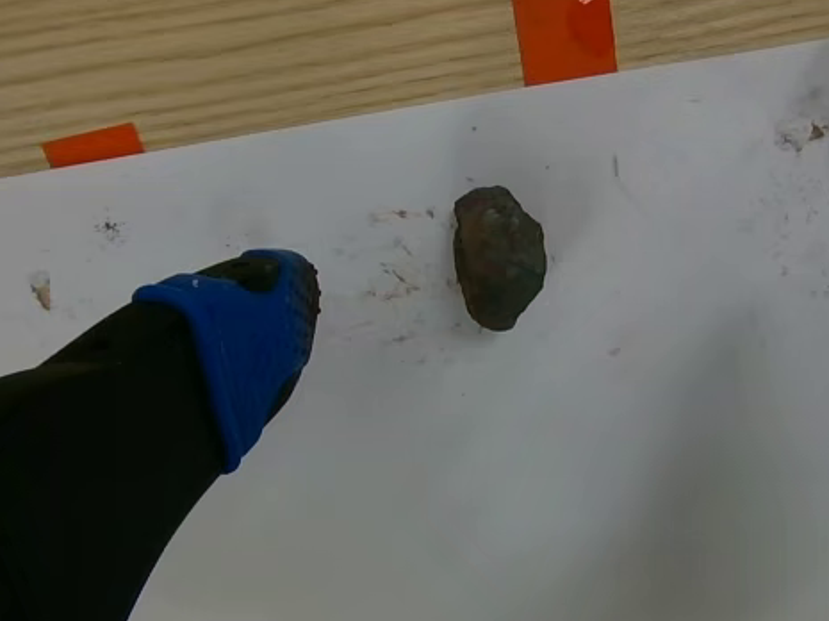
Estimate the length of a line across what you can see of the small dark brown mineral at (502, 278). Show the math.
Physical span ≈ 3.1 cm
Edge pixels: (491, 188), (509, 328)
Span in the image = √((509 − 491)² + (328 − 188)²) = 141 px
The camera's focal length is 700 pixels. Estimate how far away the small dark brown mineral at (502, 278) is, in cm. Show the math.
Distance = focal length × physical span / span in the image = 700 × 3.1 / 141 = 15.4 cm
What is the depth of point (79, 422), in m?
0.07
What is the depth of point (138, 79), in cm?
14.8
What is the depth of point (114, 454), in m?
0.07
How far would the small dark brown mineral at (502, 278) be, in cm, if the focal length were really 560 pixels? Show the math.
Distance = focal length × physical span / span in the image = 560 × 3.1 / 141 = 12.3 cm
